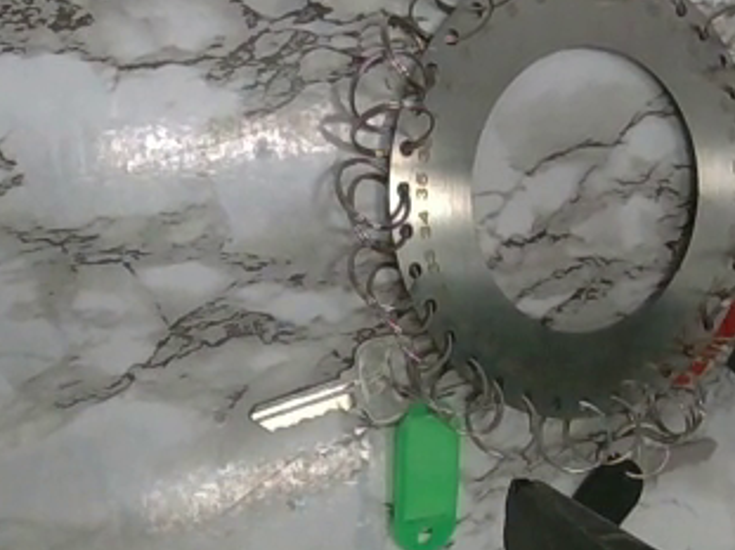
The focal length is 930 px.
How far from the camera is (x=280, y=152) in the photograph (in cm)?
25.1

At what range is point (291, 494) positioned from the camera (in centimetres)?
25.9

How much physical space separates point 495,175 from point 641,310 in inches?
2.79

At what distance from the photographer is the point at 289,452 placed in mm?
257

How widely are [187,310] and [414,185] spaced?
0.074 m

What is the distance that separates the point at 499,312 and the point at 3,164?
14.7cm

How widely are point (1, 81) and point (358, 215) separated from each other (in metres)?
0.099

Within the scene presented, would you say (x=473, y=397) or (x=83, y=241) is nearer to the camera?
(x=83, y=241)

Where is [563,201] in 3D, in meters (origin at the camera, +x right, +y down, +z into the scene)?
(0.060, -0.022, 0.296)

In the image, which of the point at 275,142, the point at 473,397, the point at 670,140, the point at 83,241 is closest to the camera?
the point at 83,241

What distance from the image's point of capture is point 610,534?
0.387ft

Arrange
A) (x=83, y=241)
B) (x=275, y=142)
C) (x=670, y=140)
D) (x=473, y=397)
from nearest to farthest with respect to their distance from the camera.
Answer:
(x=83, y=241) → (x=275, y=142) → (x=473, y=397) → (x=670, y=140)

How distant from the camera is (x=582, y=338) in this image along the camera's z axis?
300 mm

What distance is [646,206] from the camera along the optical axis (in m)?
0.311

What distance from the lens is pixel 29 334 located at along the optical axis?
223mm

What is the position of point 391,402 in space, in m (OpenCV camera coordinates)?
(0.007, 0.038, 0.271)

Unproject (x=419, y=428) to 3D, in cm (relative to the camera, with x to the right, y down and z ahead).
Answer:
(1.5, 4.5, 27.2)

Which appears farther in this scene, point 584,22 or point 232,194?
point 584,22

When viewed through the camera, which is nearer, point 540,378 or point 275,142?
point 275,142

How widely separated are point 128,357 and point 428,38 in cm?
12.2

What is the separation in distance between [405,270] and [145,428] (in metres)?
0.085

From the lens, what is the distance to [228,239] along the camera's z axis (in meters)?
0.246

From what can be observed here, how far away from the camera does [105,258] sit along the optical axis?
9.10 inches
